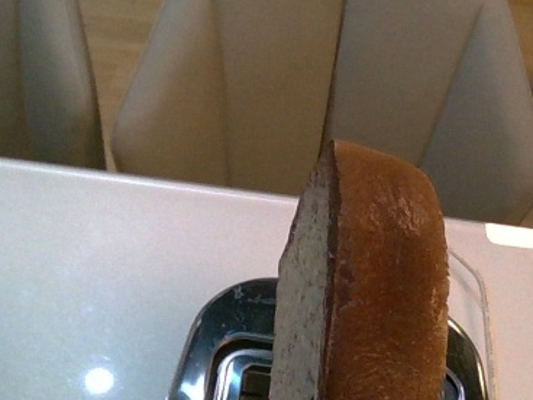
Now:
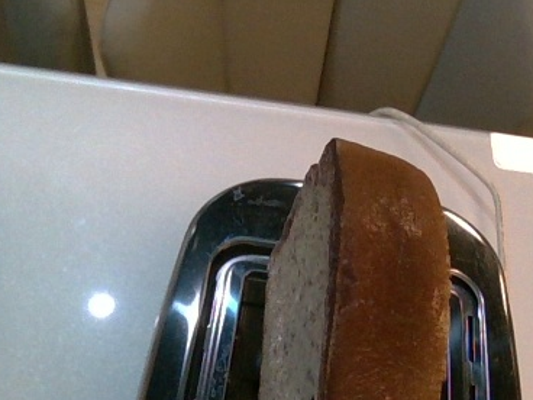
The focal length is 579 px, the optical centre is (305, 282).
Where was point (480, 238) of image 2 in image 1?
[460, 332]
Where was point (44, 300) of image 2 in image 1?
[51, 384]
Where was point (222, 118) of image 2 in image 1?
[223, 209]
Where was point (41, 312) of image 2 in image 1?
[48, 396]
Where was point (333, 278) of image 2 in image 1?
moved
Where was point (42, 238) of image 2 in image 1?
[52, 324]
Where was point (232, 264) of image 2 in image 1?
[232, 358]
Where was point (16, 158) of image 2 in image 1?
[30, 248]
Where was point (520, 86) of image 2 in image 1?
[502, 177]
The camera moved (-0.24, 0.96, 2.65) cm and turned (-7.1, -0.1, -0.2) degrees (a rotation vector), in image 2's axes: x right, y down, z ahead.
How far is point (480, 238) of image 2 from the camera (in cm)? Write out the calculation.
In image 1: (460, 332)
Lens distortion: small
With the camera's turn undone = (460, 332) rotated by (7.1, 0.1, 0.2) degrees = (461, 261)
Disparity in y = 261 - 238 = 23 px
Pixels from centre = 261 - 282 = -21 px
Depth = (focal length * move down - pixels from centre * move ahead) / disparity = (579 * 0.96 - (-21) * 2.65) / 23 = (555.84 - (-55.65)) / 23 = 611.49 / 23 = 26.6 cm
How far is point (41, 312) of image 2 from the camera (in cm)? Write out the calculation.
In image 1: (48, 396)
Lens distortion: small
With the camera's turn undone = (48, 396) rotated by (7.1, 0.1, 0.2) degrees = (53, 322)
Disparity in x = 53 - 41 = 12 px
Pixels from centre = 53 - 305 = -252 px
Depth = (focal length * move right - pixels from centre * move ahead) / disparity = (579 * (-0.24) - (-252) * 2.65) / 12 = (-138.96 - (-667.8)) / 12 = 528.84 / 12 = 44.1 cm
